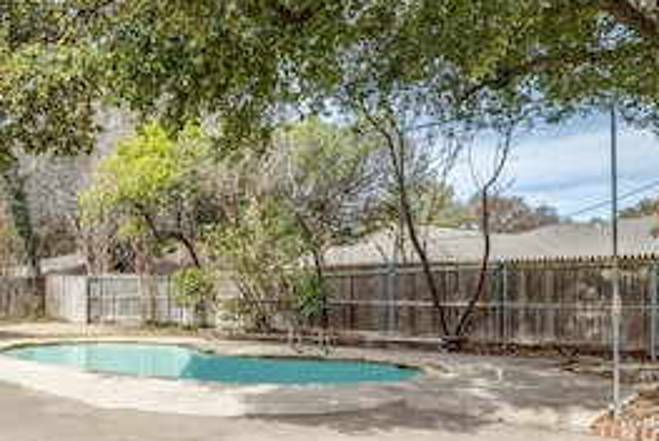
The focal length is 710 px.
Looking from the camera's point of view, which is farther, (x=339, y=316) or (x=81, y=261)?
(x=81, y=261)

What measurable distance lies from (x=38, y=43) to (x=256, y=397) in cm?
451

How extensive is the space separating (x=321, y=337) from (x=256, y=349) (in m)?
1.26

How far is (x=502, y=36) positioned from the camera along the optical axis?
30.2ft

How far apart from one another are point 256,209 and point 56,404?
8971 mm

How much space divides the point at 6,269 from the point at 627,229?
19663 millimetres

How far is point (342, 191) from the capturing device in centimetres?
1901

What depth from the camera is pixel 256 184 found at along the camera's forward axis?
59.4 feet

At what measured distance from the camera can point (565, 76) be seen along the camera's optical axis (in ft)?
38.9

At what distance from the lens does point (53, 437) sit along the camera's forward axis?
5585 millimetres

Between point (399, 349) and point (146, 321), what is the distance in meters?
8.74

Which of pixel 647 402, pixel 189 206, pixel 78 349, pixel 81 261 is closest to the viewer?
pixel 647 402

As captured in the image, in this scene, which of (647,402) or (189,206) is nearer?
(647,402)

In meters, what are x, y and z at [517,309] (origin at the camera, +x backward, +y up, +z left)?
(-14.47, -1.74, -3.34)

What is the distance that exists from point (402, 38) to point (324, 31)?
2877 millimetres

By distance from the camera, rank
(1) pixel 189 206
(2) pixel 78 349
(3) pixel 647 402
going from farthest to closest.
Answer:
(1) pixel 189 206
(2) pixel 78 349
(3) pixel 647 402

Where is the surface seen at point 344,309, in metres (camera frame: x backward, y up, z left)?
(-16.66, -2.07, -0.23)

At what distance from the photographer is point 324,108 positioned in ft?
47.9

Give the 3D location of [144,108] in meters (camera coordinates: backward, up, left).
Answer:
(-6.88, 1.09, 1.84)

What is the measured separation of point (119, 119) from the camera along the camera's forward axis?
19.8 metres

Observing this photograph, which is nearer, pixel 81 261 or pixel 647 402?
pixel 647 402

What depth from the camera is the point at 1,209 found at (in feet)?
79.0

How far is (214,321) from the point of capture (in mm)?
17876
